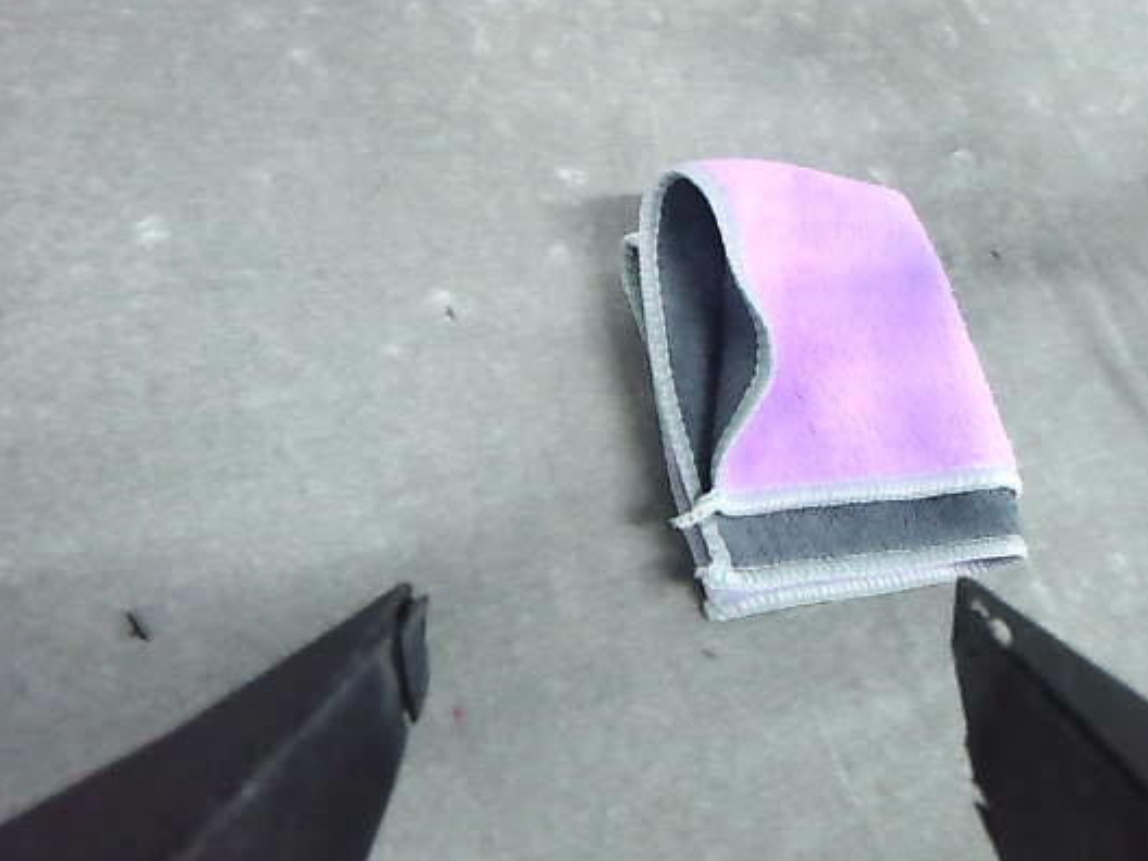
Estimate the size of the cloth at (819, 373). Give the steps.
Physical size ≈ 13.8 cm
Edges: (775, 163), (866, 595)
Apparent size = √((866 - 775)² + (595 - 163)²) = 441 px
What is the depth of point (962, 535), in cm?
30.0
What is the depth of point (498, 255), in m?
0.306
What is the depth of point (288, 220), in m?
0.286
